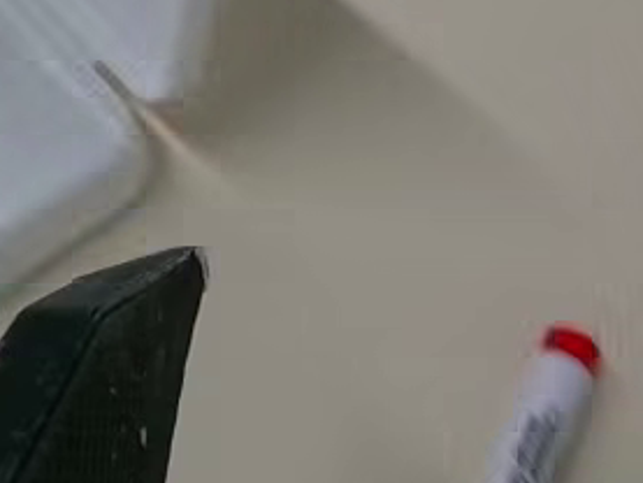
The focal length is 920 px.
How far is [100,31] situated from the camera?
263mm

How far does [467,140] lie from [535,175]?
0.070 ft

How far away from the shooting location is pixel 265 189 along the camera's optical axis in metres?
0.245

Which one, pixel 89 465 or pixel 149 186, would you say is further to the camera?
pixel 149 186

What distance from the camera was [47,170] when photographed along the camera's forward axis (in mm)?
246

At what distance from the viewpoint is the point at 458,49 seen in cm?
26.5

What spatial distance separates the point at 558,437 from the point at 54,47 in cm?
17.5

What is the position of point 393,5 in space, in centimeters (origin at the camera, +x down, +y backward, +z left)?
(-7.2, -27.3, -2.2)

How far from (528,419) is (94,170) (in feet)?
0.417

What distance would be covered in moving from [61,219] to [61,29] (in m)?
0.065

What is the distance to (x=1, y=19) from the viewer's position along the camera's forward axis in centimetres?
27.3

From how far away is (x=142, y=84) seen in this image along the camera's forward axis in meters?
0.252

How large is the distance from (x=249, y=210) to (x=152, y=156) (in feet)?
0.105

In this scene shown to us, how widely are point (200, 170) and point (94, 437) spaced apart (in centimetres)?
17.8

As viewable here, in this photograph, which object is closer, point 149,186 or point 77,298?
point 77,298

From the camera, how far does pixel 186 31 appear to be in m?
0.237

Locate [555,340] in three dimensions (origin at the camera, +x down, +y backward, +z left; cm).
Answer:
(2.3, -20.7, -5.4)

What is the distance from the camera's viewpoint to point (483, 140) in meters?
0.248

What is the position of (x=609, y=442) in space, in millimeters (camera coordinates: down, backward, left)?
(45, -200, -64)

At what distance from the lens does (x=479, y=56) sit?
263 mm
